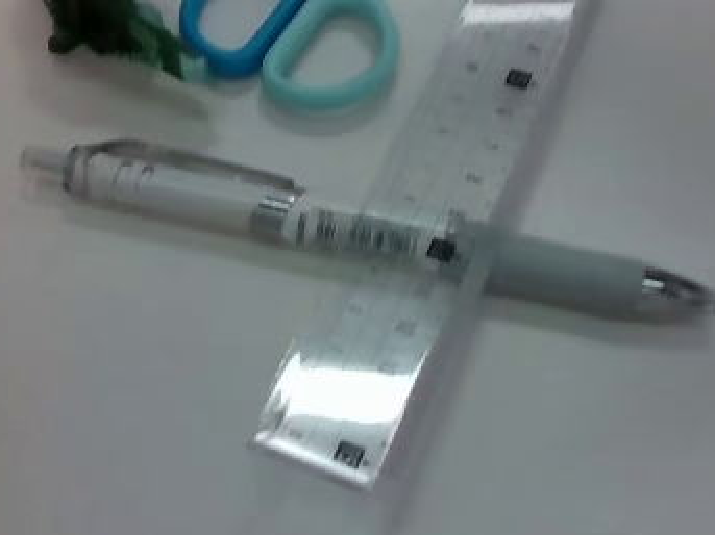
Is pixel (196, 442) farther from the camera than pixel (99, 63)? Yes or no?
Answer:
no
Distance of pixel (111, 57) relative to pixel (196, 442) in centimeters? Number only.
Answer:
9.8
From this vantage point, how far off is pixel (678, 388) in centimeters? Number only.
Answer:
26.4
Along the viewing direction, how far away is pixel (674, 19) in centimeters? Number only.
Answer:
30.7
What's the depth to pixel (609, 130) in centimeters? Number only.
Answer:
29.3
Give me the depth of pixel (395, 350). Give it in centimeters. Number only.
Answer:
26.3
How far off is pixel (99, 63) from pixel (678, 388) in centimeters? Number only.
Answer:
15.0
